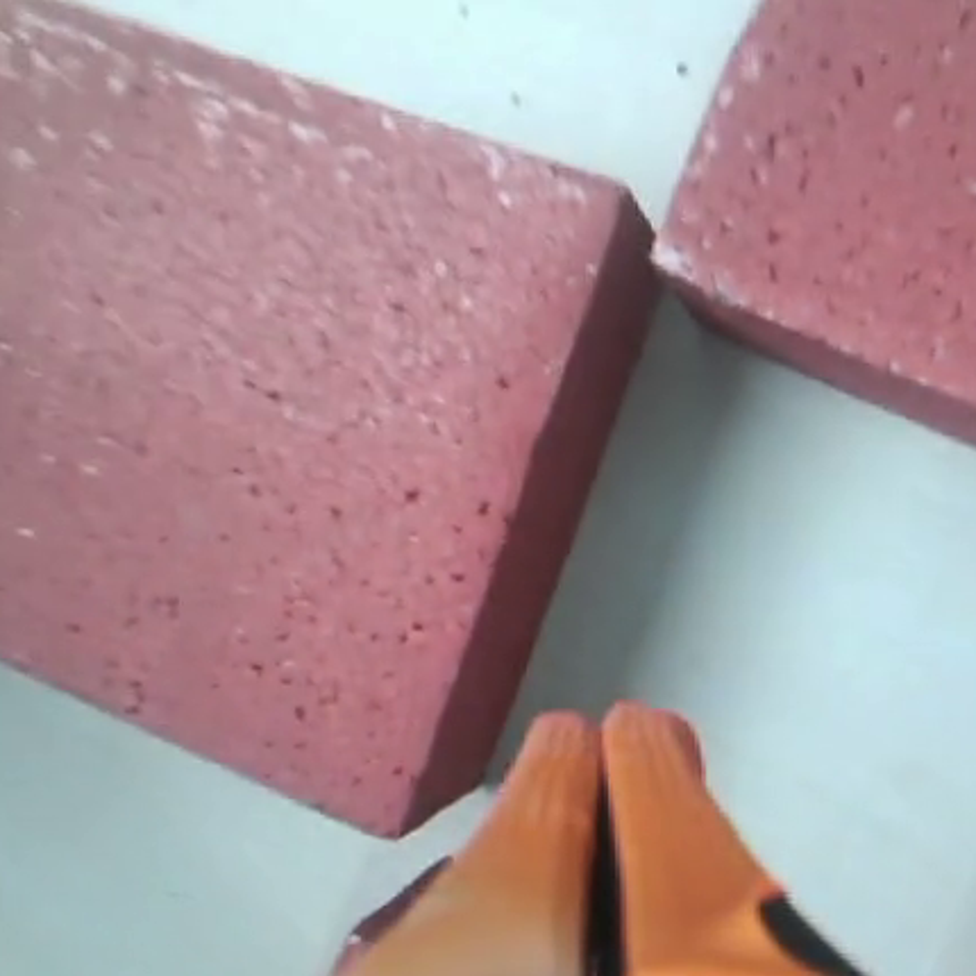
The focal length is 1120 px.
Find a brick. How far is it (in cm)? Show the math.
Pixel: (264, 352)
Edge pixels: (91, 699), (296, 80)
Size in pixels = sqrt((296 - 91)^2 + (699 - 80)^2) = 652 px
Physical size: about 11.7 cm
Depth = focal length * physical size / size in pixels = 1120 * 11.7 / 652 = 20.1 cm
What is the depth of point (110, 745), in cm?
25.8
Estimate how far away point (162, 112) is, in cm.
20.3
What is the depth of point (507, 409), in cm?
19.0
